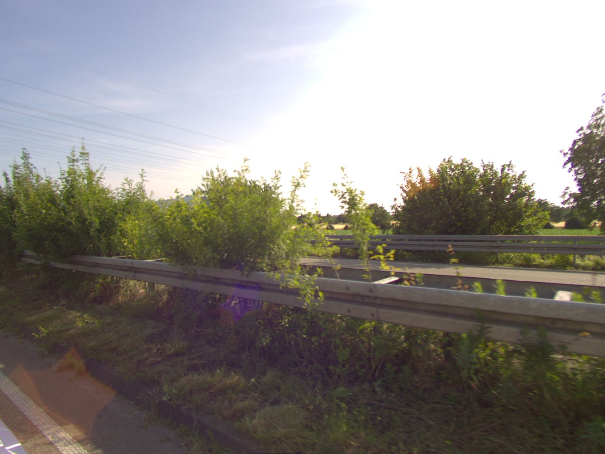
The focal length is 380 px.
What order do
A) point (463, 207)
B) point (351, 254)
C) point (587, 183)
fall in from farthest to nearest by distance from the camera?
1. point (587, 183)
2. point (463, 207)
3. point (351, 254)

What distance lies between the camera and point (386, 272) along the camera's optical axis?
150 inches

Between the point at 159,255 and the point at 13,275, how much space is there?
6110mm

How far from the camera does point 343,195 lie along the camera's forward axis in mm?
3978

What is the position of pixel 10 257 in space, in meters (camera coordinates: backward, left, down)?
(-9.11, 7.36, 0.74)

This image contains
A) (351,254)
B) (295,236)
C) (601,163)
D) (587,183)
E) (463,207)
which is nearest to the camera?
(351,254)

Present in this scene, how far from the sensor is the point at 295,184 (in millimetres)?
4054

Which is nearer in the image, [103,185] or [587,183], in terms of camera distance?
[103,185]

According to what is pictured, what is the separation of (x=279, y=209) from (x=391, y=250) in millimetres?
1360

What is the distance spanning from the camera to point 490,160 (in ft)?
48.5

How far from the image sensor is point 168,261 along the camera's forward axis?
613cm

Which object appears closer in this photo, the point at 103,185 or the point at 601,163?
the point at 103,185

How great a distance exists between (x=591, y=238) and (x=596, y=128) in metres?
27.1

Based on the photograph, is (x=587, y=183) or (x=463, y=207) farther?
(x=587, y=183)

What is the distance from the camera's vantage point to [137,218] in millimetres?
6532

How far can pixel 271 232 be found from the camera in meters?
3.89

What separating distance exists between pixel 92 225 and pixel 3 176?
6.23 m

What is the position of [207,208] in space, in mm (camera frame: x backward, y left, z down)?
(-4227, 1077, -202)

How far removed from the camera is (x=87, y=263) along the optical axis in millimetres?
6632

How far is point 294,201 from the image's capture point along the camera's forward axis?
3761 mm

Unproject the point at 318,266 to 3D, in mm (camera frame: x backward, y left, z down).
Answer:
(-4160, -178, 422)

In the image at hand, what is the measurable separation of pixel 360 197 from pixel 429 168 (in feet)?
45.4

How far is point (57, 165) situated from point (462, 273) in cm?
702
